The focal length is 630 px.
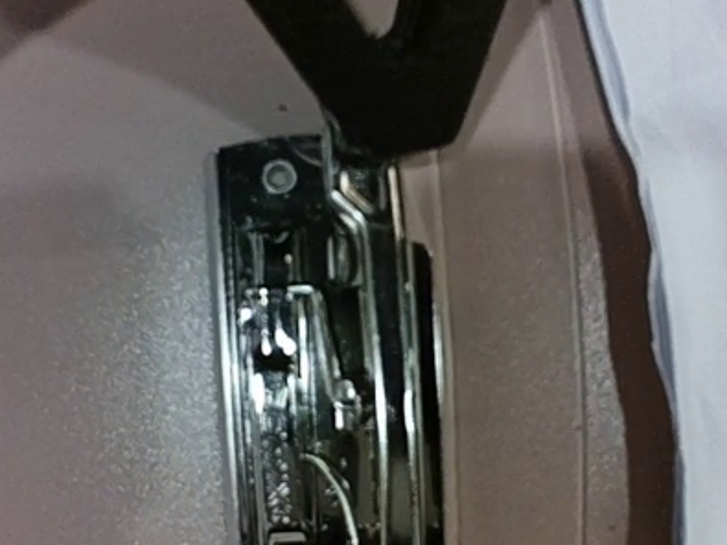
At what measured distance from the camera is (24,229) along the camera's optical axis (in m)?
0.100

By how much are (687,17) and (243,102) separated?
78mm

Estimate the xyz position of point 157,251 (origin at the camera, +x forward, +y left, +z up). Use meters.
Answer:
(0.098, 0.033, 0.004)

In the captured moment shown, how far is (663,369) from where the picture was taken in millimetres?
88

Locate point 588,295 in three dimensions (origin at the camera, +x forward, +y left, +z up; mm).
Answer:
(92, -35, -3)

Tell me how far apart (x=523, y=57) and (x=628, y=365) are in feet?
0.170

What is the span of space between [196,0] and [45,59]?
0.102 feet

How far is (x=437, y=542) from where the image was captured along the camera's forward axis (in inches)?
3.37

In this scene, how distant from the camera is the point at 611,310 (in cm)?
9.2

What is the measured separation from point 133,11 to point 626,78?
0.086 metres

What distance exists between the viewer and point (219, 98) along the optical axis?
0.100m

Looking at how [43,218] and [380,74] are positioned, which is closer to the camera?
[380,74]

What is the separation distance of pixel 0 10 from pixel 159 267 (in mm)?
67

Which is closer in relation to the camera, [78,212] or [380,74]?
[380,74]

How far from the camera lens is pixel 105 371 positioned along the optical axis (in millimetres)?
97

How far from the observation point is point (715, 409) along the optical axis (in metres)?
0.086

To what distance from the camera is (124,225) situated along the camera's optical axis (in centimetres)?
9.9

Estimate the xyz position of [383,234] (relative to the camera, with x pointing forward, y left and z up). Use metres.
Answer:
(0.090, -0.003, 0.005)

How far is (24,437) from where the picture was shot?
9.7 cm

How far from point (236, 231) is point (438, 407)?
4.0 centimetres
